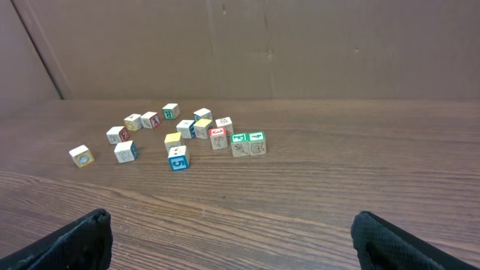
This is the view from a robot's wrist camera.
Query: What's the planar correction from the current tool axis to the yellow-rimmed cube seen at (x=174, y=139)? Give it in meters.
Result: left: 0.123 meters; down: 0.131 meters
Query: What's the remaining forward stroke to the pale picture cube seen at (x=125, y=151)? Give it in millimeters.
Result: roughly 332 millimeters
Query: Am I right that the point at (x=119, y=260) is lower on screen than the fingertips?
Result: yes
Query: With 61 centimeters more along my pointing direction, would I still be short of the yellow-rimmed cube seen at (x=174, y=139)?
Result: no
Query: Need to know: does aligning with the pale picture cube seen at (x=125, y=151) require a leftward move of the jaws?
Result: yes
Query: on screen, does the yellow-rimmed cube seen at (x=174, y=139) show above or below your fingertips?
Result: above
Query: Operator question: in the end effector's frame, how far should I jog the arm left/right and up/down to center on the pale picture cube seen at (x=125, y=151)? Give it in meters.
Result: left: 0.215 meters; down: 0.149 meters
